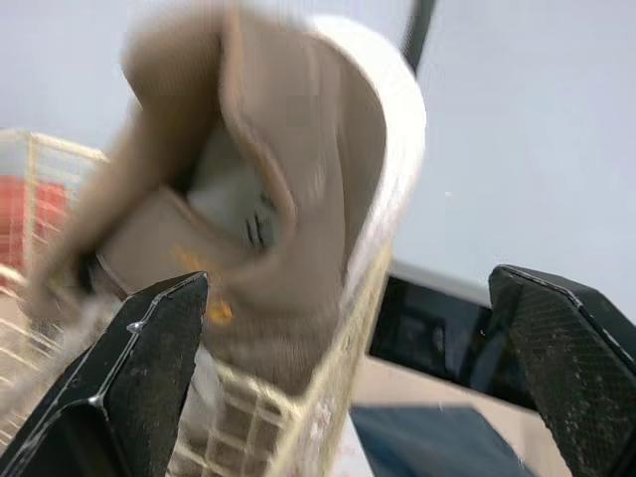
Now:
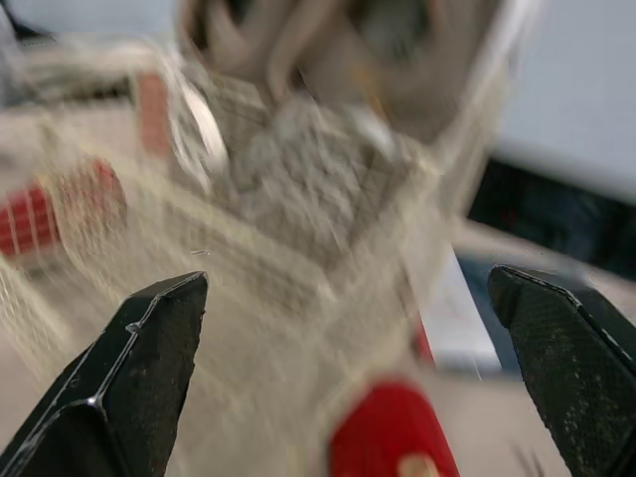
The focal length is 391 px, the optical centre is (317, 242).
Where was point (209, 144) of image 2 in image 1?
out of view
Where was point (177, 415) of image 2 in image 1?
on the gripper
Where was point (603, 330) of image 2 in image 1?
on the gripper
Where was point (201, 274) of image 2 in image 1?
on the gripper
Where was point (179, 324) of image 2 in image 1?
on the gripper
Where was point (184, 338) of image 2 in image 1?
on the gripper
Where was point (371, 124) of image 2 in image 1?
hidden
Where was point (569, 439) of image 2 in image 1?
on the gripper
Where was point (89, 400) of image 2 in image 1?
on the gripper
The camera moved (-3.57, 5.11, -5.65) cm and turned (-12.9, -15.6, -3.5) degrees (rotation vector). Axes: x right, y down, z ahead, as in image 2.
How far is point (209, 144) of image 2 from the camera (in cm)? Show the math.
Match in image 1: out of view, so can't triangulate
Estimated depth ≈ 23.1 cm
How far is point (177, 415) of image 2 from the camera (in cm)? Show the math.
Match in image 1: it moves with the camera, so can't triangulate
Estimated depth ≈ 7.9 cm
